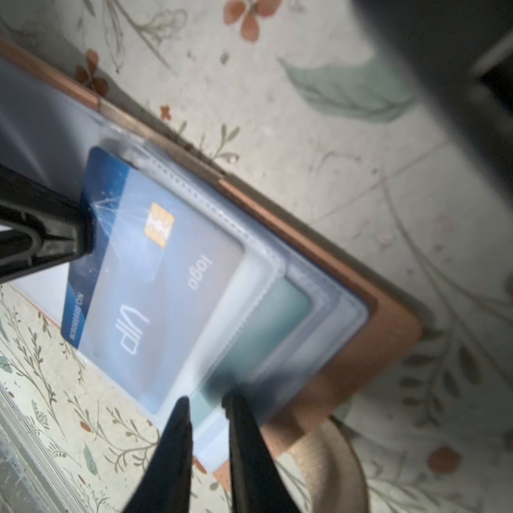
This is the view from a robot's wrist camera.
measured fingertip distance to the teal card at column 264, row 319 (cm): 3.9
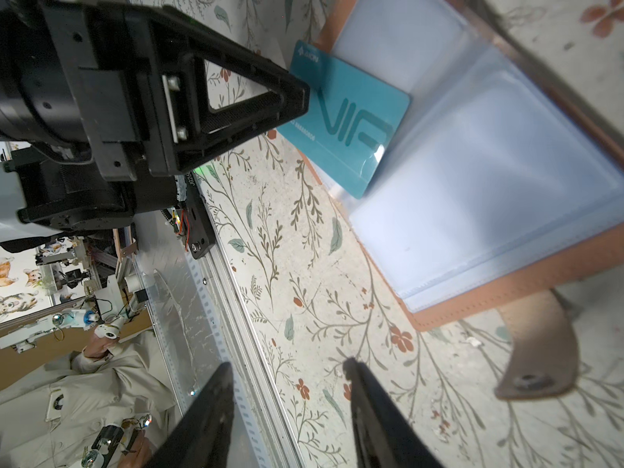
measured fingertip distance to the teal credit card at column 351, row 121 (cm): 12.3
